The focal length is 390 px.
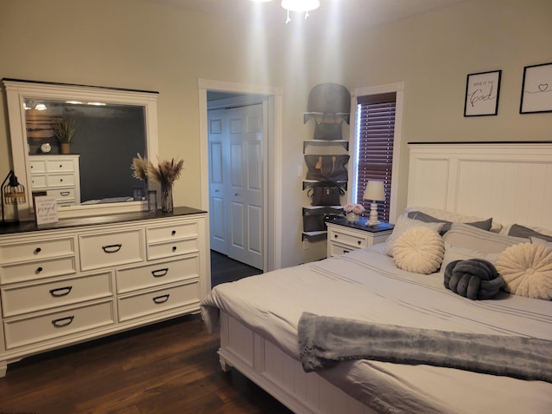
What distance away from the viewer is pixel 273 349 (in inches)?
86.4

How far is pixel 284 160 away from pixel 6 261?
2.67 m

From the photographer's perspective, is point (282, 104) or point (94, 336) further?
point (282, 104)

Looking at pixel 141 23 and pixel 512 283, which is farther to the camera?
pixel 141 23

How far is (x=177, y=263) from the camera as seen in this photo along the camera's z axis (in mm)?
3222

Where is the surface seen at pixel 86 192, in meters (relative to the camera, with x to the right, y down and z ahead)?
(-1.53, -0.12, 3.12)

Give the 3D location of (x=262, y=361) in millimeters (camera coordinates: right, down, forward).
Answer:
(-79, 915, 2286)

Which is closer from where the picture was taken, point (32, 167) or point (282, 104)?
point (32, 167)

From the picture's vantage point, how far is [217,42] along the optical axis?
3633 millimetres

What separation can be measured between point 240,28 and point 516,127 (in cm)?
258

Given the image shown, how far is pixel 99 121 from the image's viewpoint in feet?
10.3

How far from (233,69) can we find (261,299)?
97.5 inches

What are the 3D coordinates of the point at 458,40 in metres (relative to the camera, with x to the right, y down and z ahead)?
(1.55, -1.41, 3.27)

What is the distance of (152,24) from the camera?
10.7 feet

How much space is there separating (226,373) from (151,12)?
291 centimetres

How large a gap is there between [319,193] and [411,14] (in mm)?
1951

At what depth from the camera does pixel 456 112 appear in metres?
3.34

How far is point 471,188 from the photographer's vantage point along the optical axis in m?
3.21

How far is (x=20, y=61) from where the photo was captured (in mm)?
2755

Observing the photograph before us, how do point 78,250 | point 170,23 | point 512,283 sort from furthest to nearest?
point 170,23 > point 78,250 > point 512,283

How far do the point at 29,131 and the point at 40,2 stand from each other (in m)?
0.93

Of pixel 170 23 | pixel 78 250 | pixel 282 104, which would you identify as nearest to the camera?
pixel 78 250

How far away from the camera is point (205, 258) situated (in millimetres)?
3396
